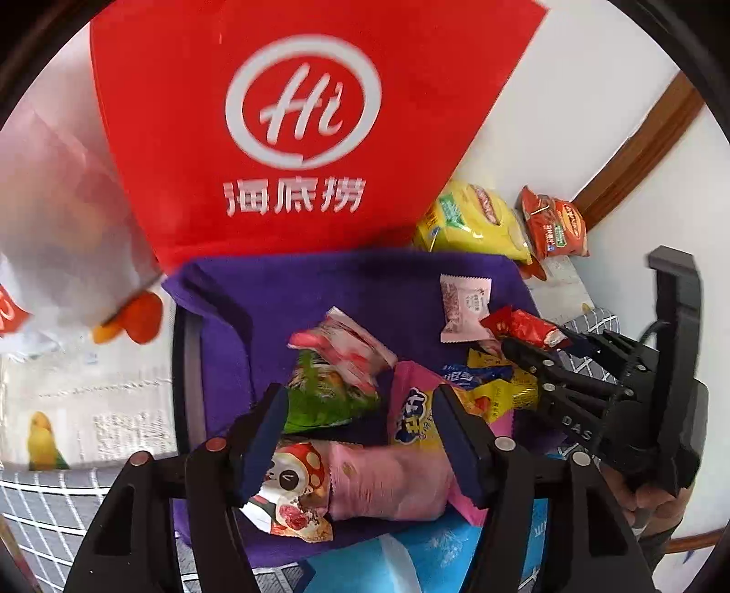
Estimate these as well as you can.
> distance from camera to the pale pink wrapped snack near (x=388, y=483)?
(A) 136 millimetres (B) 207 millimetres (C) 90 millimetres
A
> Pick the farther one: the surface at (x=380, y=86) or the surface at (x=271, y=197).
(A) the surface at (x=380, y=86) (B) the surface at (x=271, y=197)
B
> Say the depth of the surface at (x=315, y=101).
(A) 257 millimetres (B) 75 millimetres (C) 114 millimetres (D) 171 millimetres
C
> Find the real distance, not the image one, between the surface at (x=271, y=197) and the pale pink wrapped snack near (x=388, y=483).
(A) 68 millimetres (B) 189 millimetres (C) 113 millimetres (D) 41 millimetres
B
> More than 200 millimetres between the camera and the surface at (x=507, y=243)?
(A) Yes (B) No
A
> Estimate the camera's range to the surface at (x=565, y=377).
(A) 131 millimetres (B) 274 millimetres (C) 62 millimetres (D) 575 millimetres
A
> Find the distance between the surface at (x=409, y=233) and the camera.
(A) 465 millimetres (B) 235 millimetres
B
